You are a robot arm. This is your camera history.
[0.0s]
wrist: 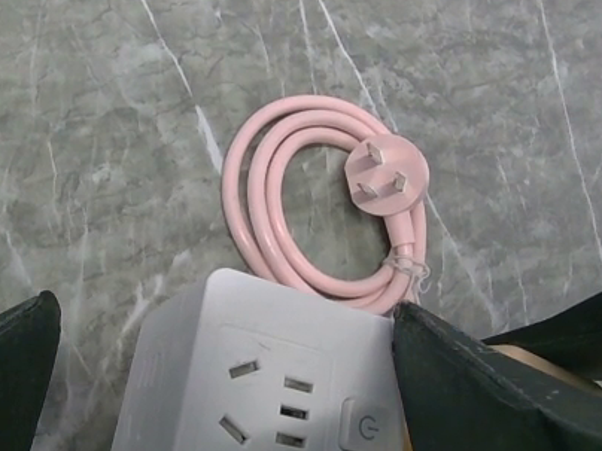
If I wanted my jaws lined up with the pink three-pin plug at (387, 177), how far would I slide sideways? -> Right 66 millimetres.
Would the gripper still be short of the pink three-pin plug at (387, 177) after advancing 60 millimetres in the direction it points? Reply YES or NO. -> YES.
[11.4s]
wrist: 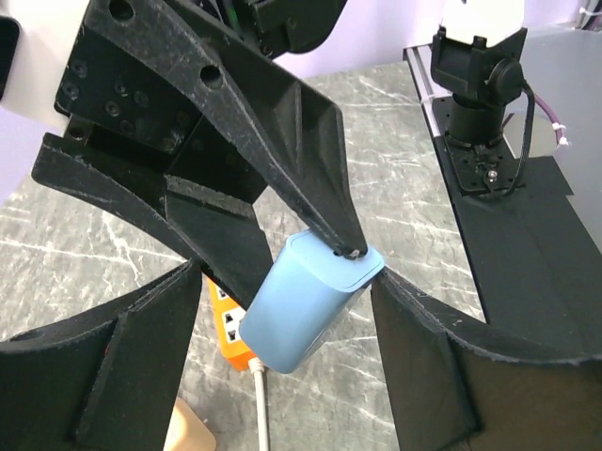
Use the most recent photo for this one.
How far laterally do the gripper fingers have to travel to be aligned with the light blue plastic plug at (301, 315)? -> Right 7 millimetres.
